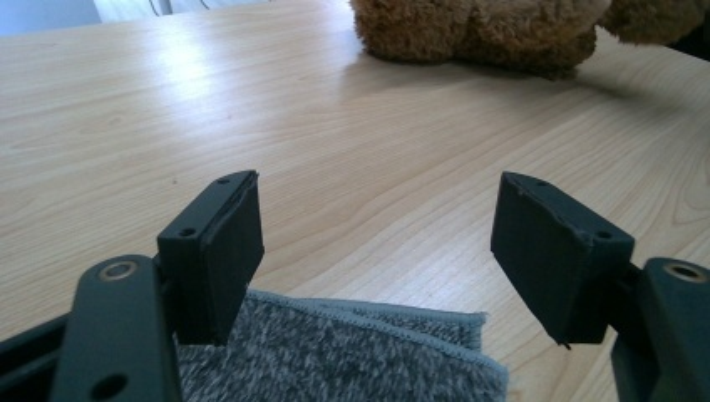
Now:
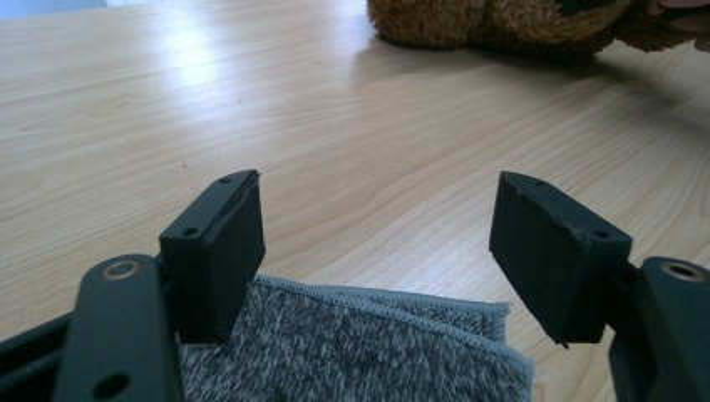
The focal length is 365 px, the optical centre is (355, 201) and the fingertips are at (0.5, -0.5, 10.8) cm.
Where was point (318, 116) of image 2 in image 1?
[306, 131]
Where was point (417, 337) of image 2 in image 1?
[397, 347]
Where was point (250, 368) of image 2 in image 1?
[236, 380]
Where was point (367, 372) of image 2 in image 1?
[349, 382]
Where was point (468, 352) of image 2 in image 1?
[445, 361]
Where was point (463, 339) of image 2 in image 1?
[440, 348]
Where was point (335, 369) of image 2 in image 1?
[319, 379]
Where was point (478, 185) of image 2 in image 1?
[460, 197]
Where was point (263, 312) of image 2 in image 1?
[250, 325]
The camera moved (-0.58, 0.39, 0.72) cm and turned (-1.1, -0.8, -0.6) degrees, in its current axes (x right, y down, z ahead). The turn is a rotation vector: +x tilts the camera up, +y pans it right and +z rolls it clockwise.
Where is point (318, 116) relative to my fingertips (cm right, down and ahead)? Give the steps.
In image 1: (306, 131)
Lens distortion: small
With the camera's turn undone = (306, 131) rotated by (1.1, 0.8, 0.6) degrees = (312, 123)
Disparity in y = 123 − 116 = 7 px, too small to triangulate
Depth by eye ≈ 27.7 cm
Right of the camera = (x − centre x) × depth / focal length = (318 − 355) × 27.7 / 365 = -2.8 cm
Down from the camera = (y − centre y) × depth / focal length = (116 − 201) × 27.7 / 365 = -6.5 cm
Offset = (right, down, depth) − fingertips = (-2.8, -6.5, 27.7) − (0.5, -0.5, 10.8) = (-3.3, -6.0, 16.9) cm
Would closing now pinch that exact spot? no
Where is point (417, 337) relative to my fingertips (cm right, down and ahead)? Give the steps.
In image 1: (397, 347)
Lens distortion: small
With the camera's turn undone = (397, 347) rotated by (1.1, 0.8, 0.6) degrees = (400, 340)
Disparity in x = 400 − 417 = -17 px
Pixels from centre = 400 − 355 = 45 px
Depth = (focal length × move right − pixels from centre × move ahead) / disparity = (365 × (-0.58) − 45 × 0.72) / (-17) = (-211.7 − 32.4) / (-17) = -244.1 / (-17) = 14.4 cm
Right of the camera = (x − centre x) × depth / focal length = (417 − 355) × 14.4 / 365 = 2.4 cm
Down from the camera = (y − centre y) × depth / focal length = (337 − 201) × 14.4 / 365 = 5.4 cm
Offset = (right, down, depth) − fingertips = (2.4, 5.4, 14.4) − (0.5, -0.5, 10.8) = (1.9, 5.9, 3.6) cm
Would closing now pinch that exact spot? no
